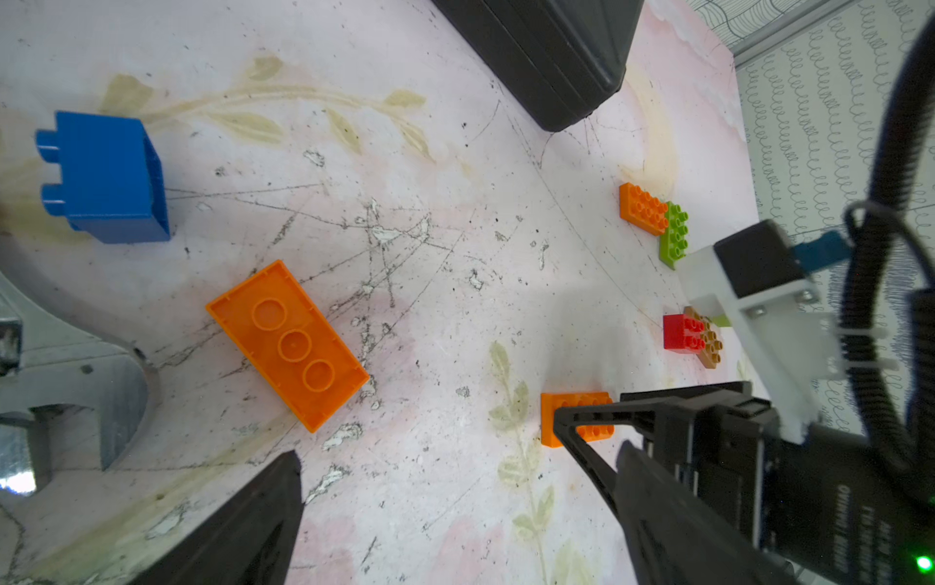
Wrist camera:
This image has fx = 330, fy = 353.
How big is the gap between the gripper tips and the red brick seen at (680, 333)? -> Looks like 307 millimetres.
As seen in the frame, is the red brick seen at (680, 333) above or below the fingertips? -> In the frame, the red brick seen at (680, 333) is above the fingertips.
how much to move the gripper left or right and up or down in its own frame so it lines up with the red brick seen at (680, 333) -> Go 213 millimetres to the right and 94 millimetres down.
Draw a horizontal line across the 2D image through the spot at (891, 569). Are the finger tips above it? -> Yes.
